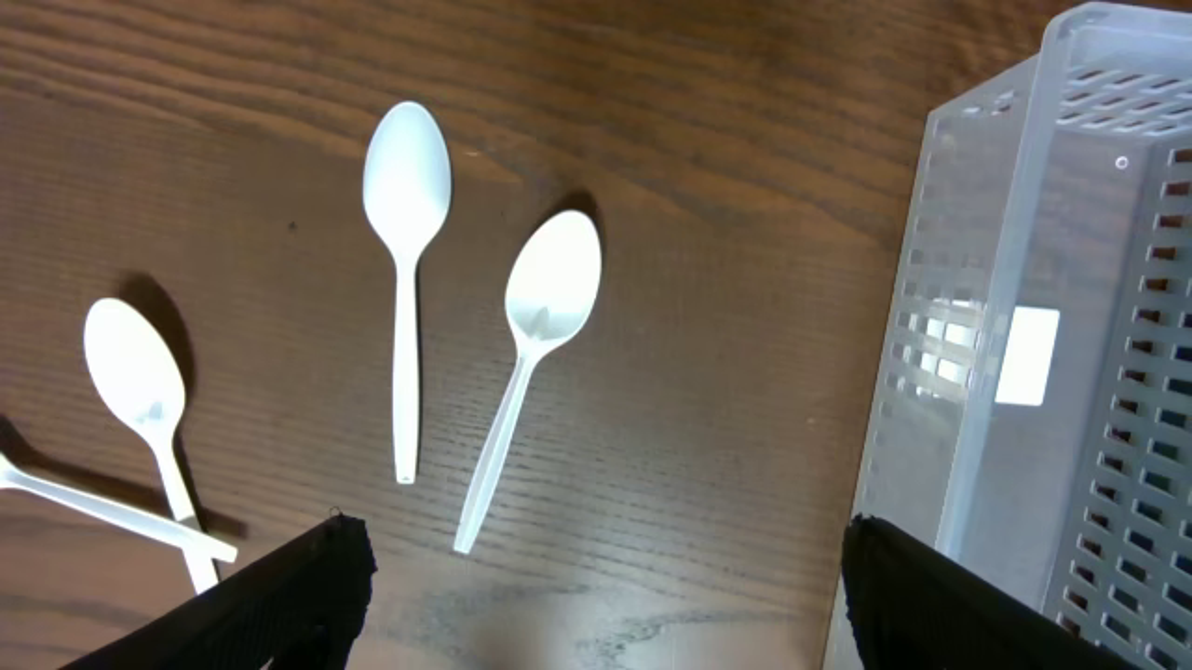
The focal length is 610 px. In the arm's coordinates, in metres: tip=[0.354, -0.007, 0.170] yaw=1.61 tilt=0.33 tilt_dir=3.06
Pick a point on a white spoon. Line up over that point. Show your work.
White spoon: at (131, 361)
Where the gripper would land: (582, 358)
Offset right in the picture ≈ -0.196 m
Offset up in the picture ≈ 0.000 m
Picture right, in the arm's axes = (cos(yaw), sin(yaw)) = (cos(1.61), sin(1.61)) = (-0.039, 0.999)
Picture up, in the arm's axes = (-sin(yaw), cos(yaw)) = (-0.999, -0.039)
Move = offset right * picture right + offset up * picture up = -0.196 * (-0.039, 0.999) + 0.000 * (-0.999, -0.039) = (0.008, -0.196) m
New position = tip + move = (0.354, -0.007) + (0.008, -0.196) = (0.362, -0.203) m
Distance to move = sqrt(0.008^2 + (-0.196)^2) = 0.196 m
Lined up before the move (within 0.02 m)? 0.196 >= 0.02, so no
